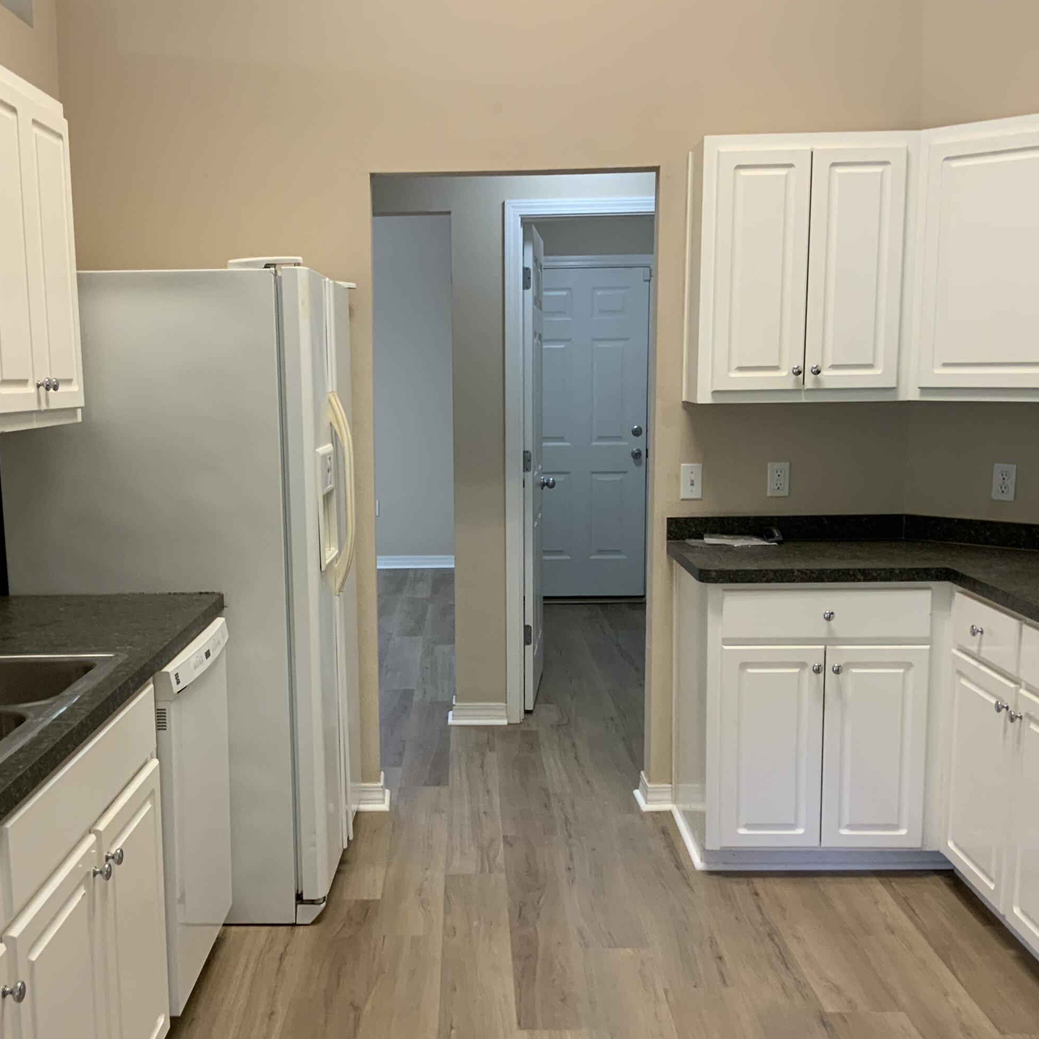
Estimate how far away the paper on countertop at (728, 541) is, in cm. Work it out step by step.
Endpoints: (689, 539), (777, 543)
Physical size ≈ 28.2 cm
Apparent size = √((777 − 689)² + (543 − 539)²) = 88 px
Focal length ≈ 1320 px
Distance = focal length × physical size ÷ apparent size = 1320 × 28.2 ÷ 88 = 423.0 cm
